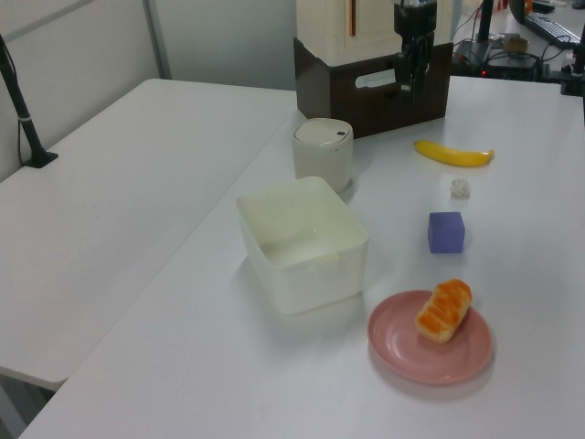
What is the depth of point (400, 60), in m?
0.991
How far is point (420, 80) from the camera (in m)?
1.097
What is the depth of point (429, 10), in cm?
96.3
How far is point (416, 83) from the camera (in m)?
1.105
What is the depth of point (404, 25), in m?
0.982
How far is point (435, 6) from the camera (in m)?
0.971
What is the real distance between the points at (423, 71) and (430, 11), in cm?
13.9
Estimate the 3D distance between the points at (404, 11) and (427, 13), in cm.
3.9
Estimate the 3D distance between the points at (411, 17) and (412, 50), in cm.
5.9
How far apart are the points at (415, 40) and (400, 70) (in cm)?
5.9
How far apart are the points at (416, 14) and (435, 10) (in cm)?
4.2
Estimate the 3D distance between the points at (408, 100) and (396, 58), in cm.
10.2
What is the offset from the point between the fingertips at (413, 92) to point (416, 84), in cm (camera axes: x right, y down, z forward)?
0.9, -2.0, 1.7
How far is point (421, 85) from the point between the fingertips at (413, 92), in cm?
2.8
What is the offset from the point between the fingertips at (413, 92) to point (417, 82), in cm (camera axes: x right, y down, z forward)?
1.0, -2.3, 1.3
